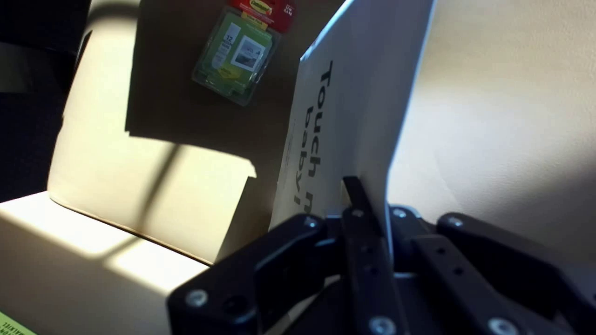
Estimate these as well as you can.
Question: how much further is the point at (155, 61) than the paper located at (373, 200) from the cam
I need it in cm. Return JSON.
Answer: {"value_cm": 41.1}

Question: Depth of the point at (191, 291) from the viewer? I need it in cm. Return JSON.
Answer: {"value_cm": 8.8}

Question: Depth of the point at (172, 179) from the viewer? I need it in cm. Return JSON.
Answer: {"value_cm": 58.8}

